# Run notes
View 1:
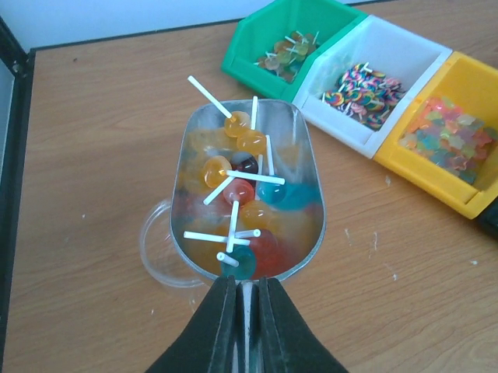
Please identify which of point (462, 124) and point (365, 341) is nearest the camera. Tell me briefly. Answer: Point (365, 341), it seems.
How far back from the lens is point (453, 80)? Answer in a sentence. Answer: The camera is 0.399 meters from point (453, 80).
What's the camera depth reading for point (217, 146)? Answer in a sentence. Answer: It's roughly 0.140 meters from the lens.
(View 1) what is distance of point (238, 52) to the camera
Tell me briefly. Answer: Roughly 0.444 meters.
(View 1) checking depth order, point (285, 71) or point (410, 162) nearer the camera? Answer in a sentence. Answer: Point (410, 162) is nearer the lens.
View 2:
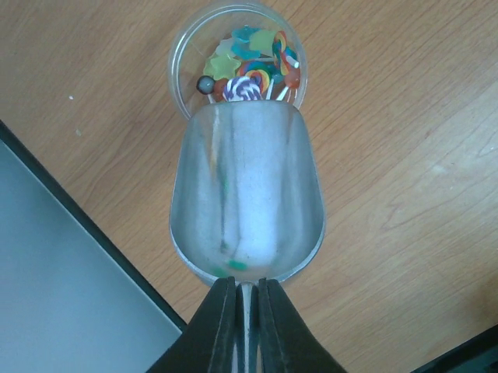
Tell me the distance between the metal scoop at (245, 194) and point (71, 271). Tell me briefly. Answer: Approximately 0.275 meters.
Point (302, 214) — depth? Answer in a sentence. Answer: Point (302, 214) sits about 0.115 meters away.
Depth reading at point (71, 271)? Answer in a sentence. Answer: The camera is 0.309 meters from point (71, 271).
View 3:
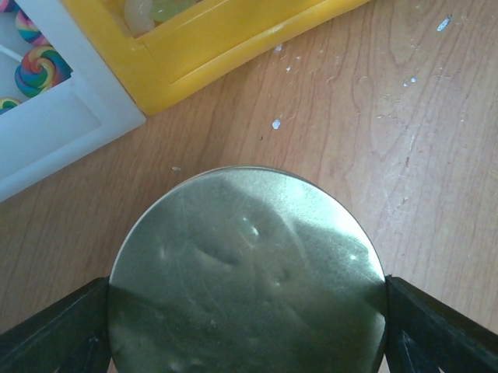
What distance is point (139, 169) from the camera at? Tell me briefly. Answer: Around 0.157 meters.
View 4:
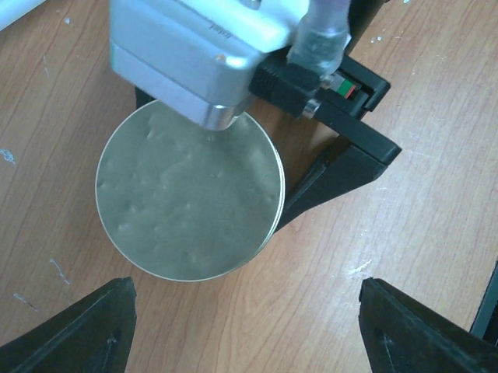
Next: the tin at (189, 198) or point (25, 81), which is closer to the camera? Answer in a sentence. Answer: The tin at (189, 198) is nearer.
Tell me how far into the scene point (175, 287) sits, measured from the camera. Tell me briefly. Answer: 0.195 meters from the camera.
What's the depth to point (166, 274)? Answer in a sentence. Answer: It's 0.130 meters away.
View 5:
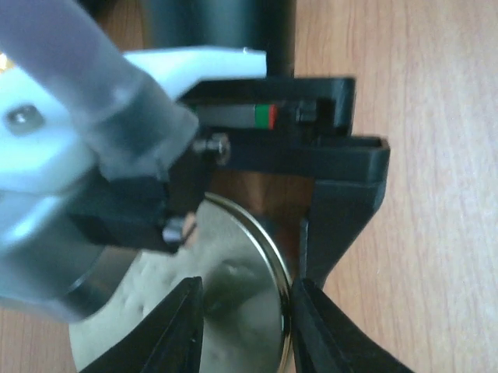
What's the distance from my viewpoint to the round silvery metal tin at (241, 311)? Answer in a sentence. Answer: The camera is 0.092 meters from the round silvery metal tin at (241, 311).
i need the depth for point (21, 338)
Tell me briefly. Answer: Maybe 0.199 meters.
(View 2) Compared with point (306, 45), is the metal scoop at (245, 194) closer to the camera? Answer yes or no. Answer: Yes
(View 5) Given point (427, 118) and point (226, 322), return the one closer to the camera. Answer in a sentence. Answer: The nearer one is point (226, 322).
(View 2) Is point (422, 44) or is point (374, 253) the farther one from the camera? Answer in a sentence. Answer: Point (374, 253) sits farther back.
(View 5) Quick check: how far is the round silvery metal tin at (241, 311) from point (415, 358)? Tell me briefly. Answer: Estimated: 0.095 meters.
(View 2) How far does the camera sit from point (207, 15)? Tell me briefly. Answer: Looks like 0.227 meters.
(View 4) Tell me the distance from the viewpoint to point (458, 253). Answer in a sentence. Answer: It's roughly 0.193 meters from the lens.
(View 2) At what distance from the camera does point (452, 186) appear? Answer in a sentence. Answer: The depth is 0.226 meters.
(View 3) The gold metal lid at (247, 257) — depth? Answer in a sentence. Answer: It's roughly 0.079 meters from the lens.
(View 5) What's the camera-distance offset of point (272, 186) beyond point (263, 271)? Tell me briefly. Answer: Something like 0.071 meters.
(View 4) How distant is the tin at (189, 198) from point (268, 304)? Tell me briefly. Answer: About 0.102 meters, straight-line.
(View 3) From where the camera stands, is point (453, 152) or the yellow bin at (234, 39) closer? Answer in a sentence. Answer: That's the yellow bin at (234, 39).
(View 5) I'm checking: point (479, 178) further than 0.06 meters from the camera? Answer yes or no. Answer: Yes
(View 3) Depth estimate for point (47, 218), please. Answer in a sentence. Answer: I'd estimate 0.156 meters.
